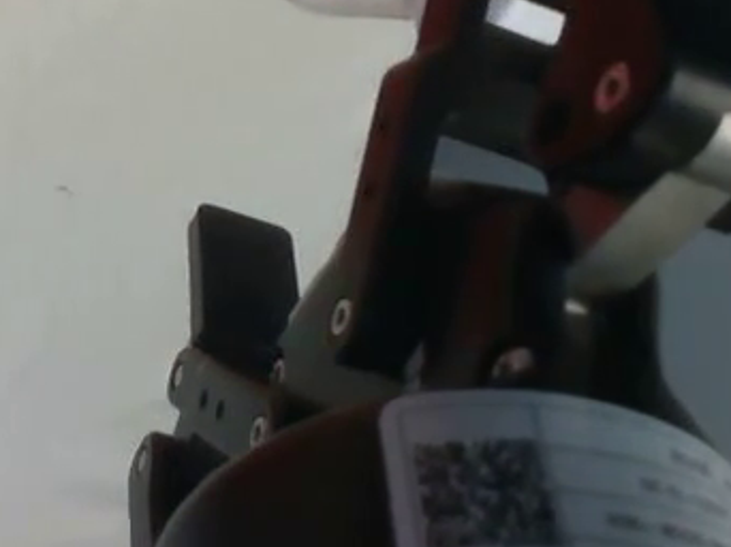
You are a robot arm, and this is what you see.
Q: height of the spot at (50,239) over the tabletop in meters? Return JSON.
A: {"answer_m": 0.000}
